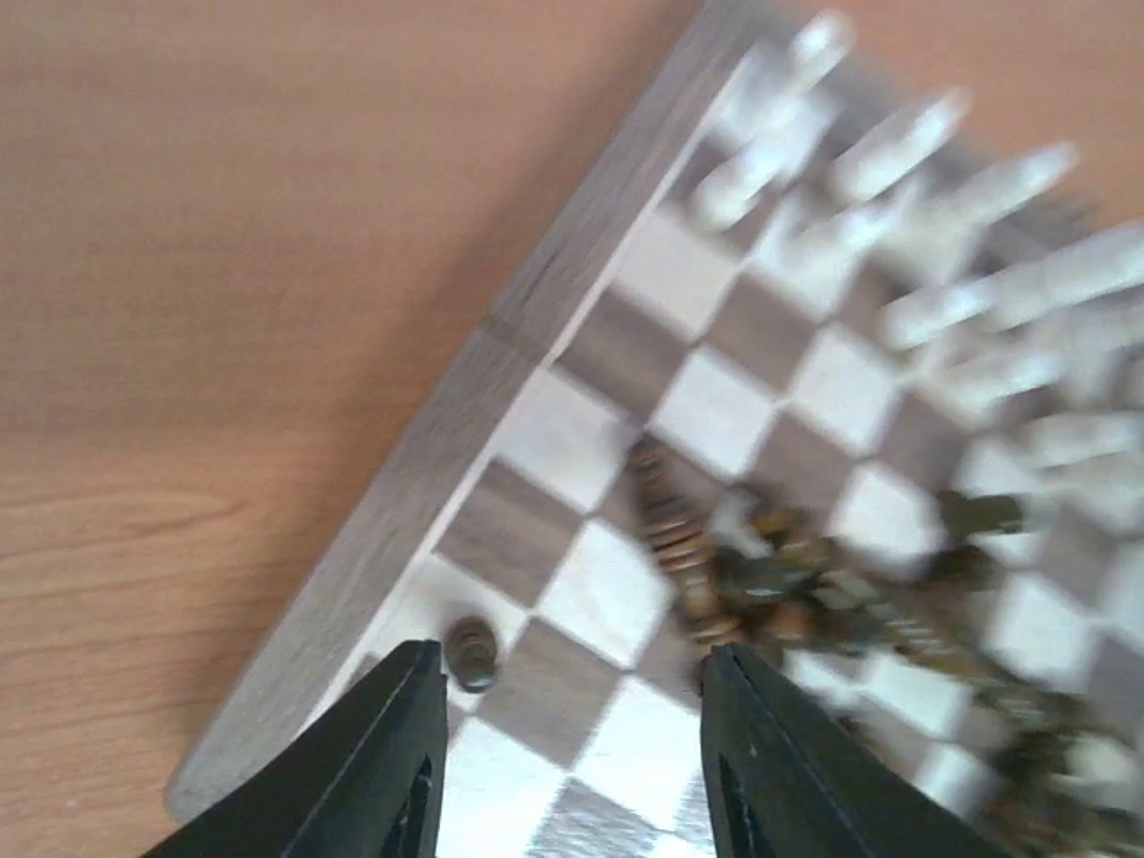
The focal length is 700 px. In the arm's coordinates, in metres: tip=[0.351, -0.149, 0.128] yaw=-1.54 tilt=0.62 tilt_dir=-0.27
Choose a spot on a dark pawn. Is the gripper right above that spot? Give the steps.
Dark pawn: at (471, 642)
Going straight down, the gripper lands at: (504, 616)
Offset right in the picture: about -0.010 m
Offset up in the picture: about -0.005 m
Picture right, in the arm's axes = (cos(yaw), sin(yaw)) = (cos(-1.54), sin(-1.54)) = (0.031, -1.000)
Picture up, in the arm's axes = (-sin(yaw), cos(yaw)) = (1.000, 0.031)
Move = offset right * picture right + offset up * picture up = -0.010 * (0.031, -1.000) + (-0.005) * (1.000, 0.031) = (-0.005, 0.010) m
New position = tip + move = (0.351, -0.149) + (-0.005, 0.010) = (0.346, -0.139) m
Distance to move = sqrt((-0.005)^2 + 0.010^2) = 0.011 m
Lined up (within 0.02 m)? 0.011 < 0.02, so yes
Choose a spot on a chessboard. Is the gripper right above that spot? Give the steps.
Chessboard: at (665, 326)
Going straight down, the gripper lands at: (504, 616)
Offset right in the picture: about 0.044 m
Offset up in the picture: about 0.080 m
Picture right, in the arm's axes = (cos(yaw), sin(yaw)) = (cos(-1.54), sin(-1.54)) = (0.031, -1.000)
Picture up, in the arm's axes = (-sin(yaw), cos(yaw)) = (1.000, 0.031)
Move = offset right * picture right + offset up * picture up = 0.044 * (0.031, -1.000) + 0.080 * (1.000, 0.031) = (0.081, -0.042) m
New position = tip + move = (0.351, -0.149) + (0.081, -0.042) = (0.432, -0.191) m
Distance to move = sqrt(0.081^2 + (-0.042)^2) = 0.091 m
Lined up (within 0.02 m)? 0.091 >= 0.02, so no
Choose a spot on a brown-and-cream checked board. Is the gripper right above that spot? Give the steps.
Brown-and-cream checked board: at (769, 383)
Going straight down, the gripper lands at: (504, 616)
Offset right in the picture: about 0.076 m
Offset up in the picture: about 0.065 m
Picture right, in the arm's axes = (cos(yaw), sin(yaw)) = (cos(-1.54), sin(-1.54)) = (0.031, -1.000)
Picture up, in the arm's axes = (-sin(yaw), cos(yaw)) = (1.000, 0.031)
Move = offset right * picture right + offset up * picture up = 0.076 * (0.031, -1.000) + 0.065 * (1.000, 0.031) = (0.067, -0.074) m
New position = tip + move = (0.351, -0.149) + (0.067, -0.074) = (0.418, -0.223) m
Distance to move = sqrt(0.067^2 + (-0.074)^2) = 0.100 m
Lined up (within 0.02 m)? 0.100 >= 0.02, so no
